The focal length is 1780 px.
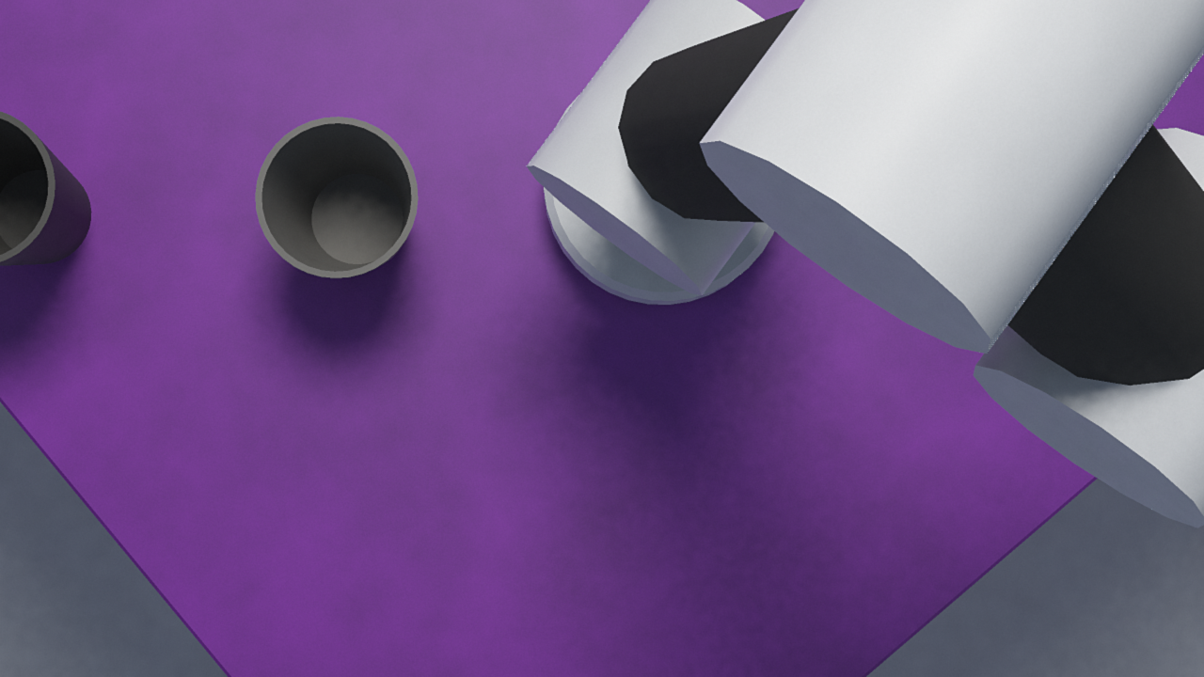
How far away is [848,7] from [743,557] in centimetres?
50.9

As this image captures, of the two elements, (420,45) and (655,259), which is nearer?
(655,259)

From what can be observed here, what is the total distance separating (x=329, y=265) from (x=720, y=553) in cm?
24.5

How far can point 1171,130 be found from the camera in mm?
586

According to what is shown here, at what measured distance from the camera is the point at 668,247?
28.03 inches

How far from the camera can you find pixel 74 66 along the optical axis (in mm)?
911

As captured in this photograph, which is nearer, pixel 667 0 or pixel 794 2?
pixel 667 0

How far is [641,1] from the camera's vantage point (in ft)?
3.018

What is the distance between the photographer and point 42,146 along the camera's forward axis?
2.635 feet

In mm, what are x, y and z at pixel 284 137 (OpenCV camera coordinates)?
(-147, -93, 822)

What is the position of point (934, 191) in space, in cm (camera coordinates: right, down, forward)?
(7.8, -3.5, 41.7)

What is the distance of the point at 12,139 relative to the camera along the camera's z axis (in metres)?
0.845

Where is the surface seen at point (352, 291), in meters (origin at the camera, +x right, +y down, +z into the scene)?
(-0.128, -0.024, 0.908)

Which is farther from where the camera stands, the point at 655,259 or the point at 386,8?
the point at 386,8

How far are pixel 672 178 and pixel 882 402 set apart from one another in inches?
11.89

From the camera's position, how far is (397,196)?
2.970 feet

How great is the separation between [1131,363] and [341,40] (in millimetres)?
503

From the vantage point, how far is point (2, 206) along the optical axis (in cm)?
90.2

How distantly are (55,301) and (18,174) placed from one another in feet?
0.220

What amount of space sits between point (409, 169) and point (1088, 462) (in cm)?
35.0

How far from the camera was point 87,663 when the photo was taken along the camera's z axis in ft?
5.854
